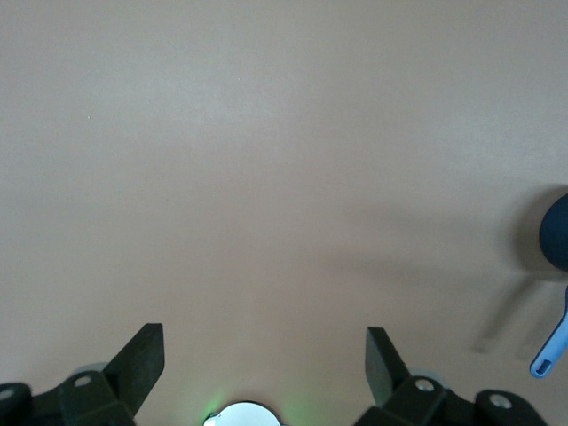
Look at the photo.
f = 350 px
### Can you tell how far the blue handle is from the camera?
about 553 millimetres

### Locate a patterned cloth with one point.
not in frame

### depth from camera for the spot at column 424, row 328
about 667 millimetres

